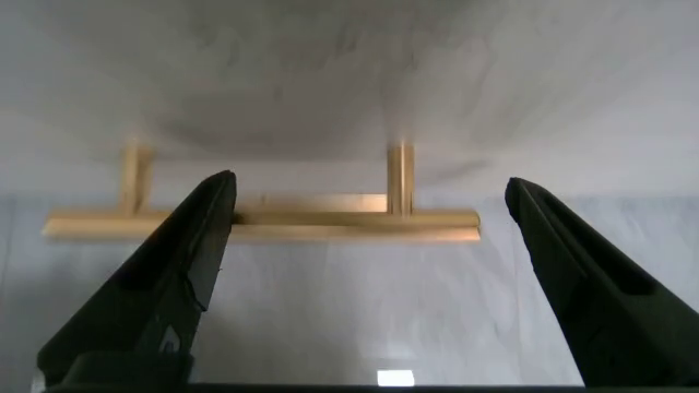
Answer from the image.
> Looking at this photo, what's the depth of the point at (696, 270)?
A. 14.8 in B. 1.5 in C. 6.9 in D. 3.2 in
A
